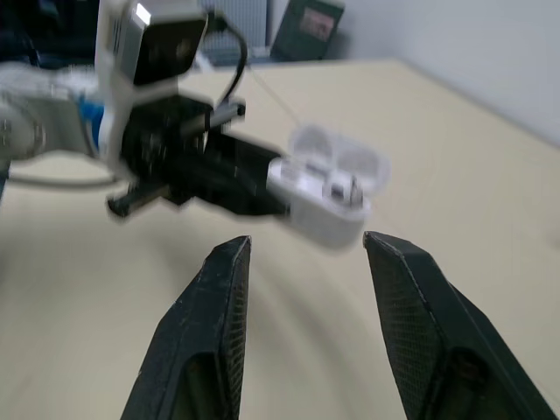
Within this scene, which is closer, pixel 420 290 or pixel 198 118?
pixel 420 290

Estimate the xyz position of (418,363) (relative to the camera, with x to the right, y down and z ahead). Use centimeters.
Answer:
(2.7, 3.0, 6.6)

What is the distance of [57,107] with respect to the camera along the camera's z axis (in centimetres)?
21.9

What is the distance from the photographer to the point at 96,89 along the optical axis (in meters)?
0.21

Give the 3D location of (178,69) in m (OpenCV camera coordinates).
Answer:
(-0.058, -0.080, 0.193)

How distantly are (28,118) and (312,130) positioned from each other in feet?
0.62

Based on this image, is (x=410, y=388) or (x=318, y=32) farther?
(x=318, y=32)

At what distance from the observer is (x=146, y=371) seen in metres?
0.06

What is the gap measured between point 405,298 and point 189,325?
44 millimetres

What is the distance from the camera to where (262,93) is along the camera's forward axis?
615 millimetres

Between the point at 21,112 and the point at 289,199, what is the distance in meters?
0.19

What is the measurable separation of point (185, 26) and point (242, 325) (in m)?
0.16

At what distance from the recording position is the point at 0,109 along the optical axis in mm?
211

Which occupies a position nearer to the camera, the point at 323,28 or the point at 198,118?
the point at 198,118

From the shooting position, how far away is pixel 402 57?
818mm

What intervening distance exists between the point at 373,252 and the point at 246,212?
0.285 ft

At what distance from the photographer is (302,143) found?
0.566 feet

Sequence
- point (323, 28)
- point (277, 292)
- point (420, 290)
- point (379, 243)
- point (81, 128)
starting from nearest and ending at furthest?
point (420, 290)
point (379, 243)
point (81, 128)
point (277, 292)
point (323, 28)

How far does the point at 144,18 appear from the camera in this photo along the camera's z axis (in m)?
0.15

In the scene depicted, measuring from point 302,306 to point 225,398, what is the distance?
0.765 feet

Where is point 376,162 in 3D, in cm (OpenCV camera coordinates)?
(4.5, -2.3, 16.1)

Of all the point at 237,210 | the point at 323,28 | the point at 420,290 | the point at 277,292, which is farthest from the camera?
the point at 323,28

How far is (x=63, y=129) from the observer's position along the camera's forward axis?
8.99 inches
